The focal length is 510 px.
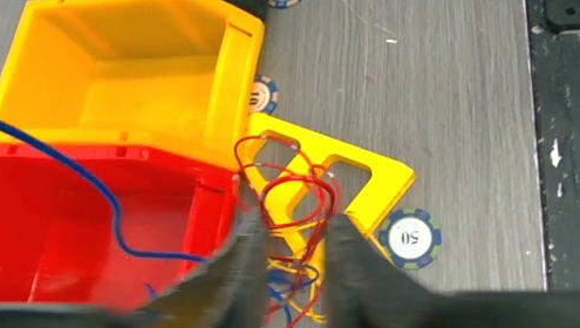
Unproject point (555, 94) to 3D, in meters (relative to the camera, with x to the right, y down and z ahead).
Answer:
(0.178, -0.047, 0.329)

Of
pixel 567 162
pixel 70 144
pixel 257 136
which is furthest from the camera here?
pixel 257 136

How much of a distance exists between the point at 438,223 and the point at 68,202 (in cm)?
29.0

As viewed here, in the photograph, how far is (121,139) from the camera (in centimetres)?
32.1

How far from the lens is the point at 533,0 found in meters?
0.356

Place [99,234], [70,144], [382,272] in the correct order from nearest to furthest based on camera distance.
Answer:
[382,272], [70,144], [99,234]

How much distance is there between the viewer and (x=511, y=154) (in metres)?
0.326

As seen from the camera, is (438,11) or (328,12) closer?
(438,11)

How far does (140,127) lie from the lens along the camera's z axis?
0.419 metres

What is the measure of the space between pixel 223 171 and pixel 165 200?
73 mm

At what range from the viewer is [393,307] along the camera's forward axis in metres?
0.077

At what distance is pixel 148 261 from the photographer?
377 mm

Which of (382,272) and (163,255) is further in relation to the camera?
(163,255)

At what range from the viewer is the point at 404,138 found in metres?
0.352

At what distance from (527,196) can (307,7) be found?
0.225 metres

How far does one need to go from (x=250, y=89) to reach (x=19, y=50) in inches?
6.96

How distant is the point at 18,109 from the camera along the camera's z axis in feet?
1.249

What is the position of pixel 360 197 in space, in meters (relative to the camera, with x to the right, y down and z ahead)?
(0.046, 0.022, 0.331)

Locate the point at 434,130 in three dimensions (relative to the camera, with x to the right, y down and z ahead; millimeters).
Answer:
(100, -23, 347)

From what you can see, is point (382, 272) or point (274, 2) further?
point (274, 2)

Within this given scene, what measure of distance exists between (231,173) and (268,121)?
0.052m

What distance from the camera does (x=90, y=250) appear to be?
395mm

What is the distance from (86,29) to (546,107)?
35.2 centimetres
